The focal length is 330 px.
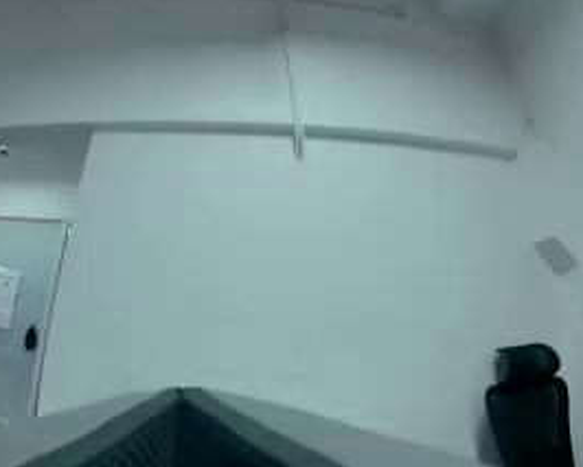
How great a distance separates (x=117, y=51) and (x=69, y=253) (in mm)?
1197

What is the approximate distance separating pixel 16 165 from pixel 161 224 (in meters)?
2.749

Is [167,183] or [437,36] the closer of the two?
[167,183]

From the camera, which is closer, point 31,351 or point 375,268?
point 375,268

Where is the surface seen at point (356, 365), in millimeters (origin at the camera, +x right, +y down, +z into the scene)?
(265, 505, 1287)

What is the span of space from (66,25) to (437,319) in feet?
8.587

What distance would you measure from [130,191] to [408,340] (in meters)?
1.339

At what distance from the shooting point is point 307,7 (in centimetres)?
188.9

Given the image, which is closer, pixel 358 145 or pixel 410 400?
pixel 410 400

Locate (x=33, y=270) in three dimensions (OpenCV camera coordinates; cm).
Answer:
(-241.4, 39.1, 250.1)

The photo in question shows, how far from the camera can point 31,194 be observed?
2604 mm

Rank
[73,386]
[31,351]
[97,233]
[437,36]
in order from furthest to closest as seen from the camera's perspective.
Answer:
[31,351], [437,36], [97,233], [73,386]

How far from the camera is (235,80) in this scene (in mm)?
1585

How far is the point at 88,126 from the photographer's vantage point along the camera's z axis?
1.361 meters

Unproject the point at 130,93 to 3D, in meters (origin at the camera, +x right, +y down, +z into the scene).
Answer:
(-0.781, -0.725, 1.446)

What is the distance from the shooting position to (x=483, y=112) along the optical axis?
6.024 feet

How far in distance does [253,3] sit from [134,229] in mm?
1617

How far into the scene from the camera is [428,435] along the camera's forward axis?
49.17 inches

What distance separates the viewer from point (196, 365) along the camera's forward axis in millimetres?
1158

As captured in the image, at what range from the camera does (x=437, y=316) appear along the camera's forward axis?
4.674ft

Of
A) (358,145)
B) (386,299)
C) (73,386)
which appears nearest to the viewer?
(73,386)

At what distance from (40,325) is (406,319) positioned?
2.924 m

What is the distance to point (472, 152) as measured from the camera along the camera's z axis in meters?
1.776
